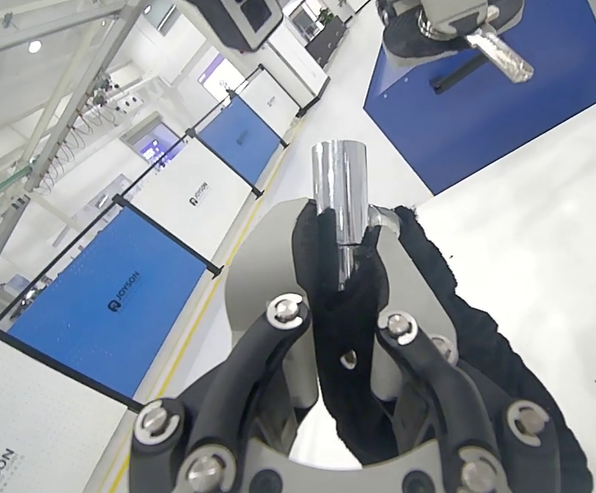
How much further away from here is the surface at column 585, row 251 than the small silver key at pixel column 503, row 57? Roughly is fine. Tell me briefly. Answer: Just about 0.3 m.
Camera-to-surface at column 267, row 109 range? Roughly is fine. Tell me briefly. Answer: About 5.8 m.
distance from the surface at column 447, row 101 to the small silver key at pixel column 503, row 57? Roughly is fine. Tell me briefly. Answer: Looks like 0.6 m.
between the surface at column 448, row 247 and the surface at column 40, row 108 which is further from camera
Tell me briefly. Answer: The surface at column 40, row 108 is further away.
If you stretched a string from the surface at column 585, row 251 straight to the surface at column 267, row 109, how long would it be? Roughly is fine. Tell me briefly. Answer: Best guess: 5.9 m.
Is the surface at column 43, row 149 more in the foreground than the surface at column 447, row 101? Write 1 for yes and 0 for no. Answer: 0
